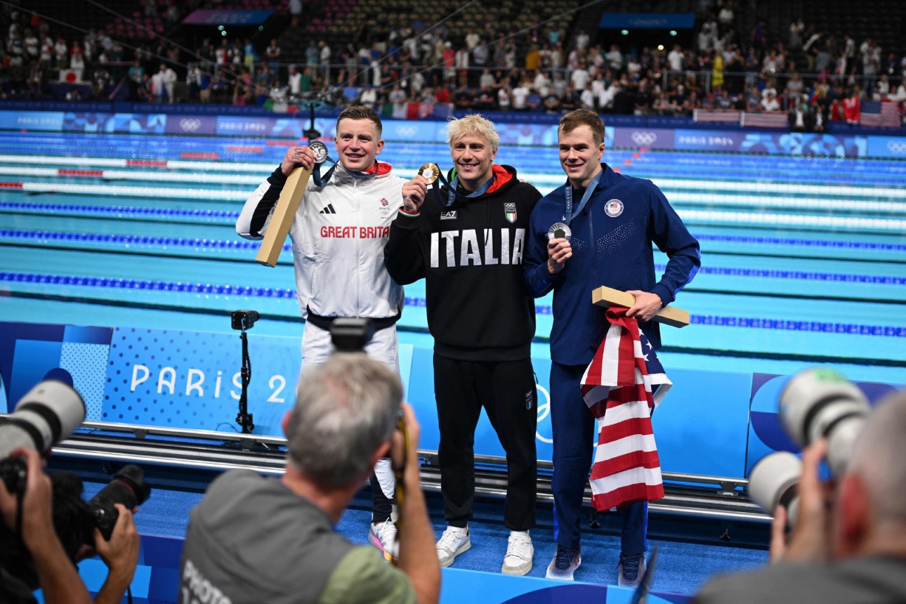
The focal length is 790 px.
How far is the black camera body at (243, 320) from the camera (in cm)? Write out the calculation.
Opposite edges: (231, 317), (259, 317)
Actual size: about 13.8 cm
Size in pixels = 259 - 231 = 28 px
Depth = focal length * actual size / size in pixels = 790 * 13.8 / 28 = 389.4 cm
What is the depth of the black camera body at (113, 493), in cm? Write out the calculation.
Opposite edges: (143, 475), (95, 524)
Actual size: about 15.4 cm
Size in pixels = sqrt((143 - 95)^2 + (524 - 475)^2) = 69 px
Depth = focal length * actual size / size in pixels = 790 * 15.4 / 69 = 176.3 cm
